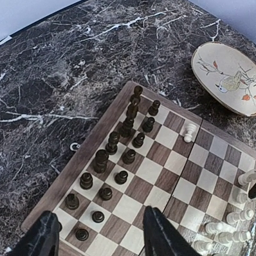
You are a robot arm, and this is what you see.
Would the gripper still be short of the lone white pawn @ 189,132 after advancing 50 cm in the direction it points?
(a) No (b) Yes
(a) No
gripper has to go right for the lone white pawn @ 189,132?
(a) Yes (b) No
(a) Yes
